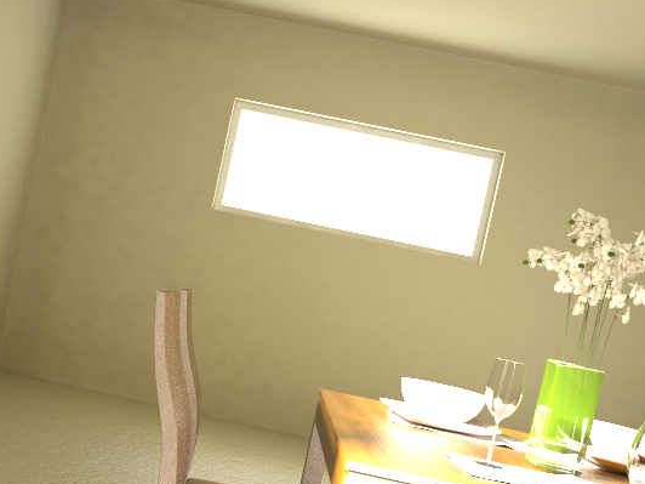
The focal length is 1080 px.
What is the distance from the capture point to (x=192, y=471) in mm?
5705

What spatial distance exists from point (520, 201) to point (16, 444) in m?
4.31

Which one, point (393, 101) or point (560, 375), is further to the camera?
point (393, 101)

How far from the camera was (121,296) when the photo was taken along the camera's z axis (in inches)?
314

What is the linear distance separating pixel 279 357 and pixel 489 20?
2.79 metres

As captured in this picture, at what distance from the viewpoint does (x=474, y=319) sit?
8.08 meters

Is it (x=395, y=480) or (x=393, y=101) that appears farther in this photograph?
(x=393, y=101)

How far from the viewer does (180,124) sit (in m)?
8.05

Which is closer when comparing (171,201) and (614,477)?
(614,477)

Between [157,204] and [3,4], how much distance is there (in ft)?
6.80

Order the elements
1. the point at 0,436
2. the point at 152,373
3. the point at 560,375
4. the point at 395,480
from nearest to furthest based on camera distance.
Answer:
the point at 395,480 → the point at 560,375 → the point at 0,436 → the point at 152,373

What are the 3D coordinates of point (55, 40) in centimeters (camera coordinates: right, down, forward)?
(-196, -148, 785)

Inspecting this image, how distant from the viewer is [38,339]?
26.1 ft

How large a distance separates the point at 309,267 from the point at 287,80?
54.7 inches

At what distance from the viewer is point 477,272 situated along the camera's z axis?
26.6ft

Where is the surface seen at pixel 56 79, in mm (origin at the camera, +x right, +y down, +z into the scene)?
(-1998, -1223, 8032)

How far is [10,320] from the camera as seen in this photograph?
7.94 meters

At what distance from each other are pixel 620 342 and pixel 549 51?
7.17ft

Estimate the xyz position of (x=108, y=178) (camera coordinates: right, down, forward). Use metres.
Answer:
(-1.60, -0.48, 8.02)

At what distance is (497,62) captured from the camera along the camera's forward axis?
8.15 metres

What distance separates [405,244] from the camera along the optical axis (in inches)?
322

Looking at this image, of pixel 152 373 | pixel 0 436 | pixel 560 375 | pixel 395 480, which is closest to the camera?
pixel 395 480

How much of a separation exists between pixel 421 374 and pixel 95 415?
8.25 ft
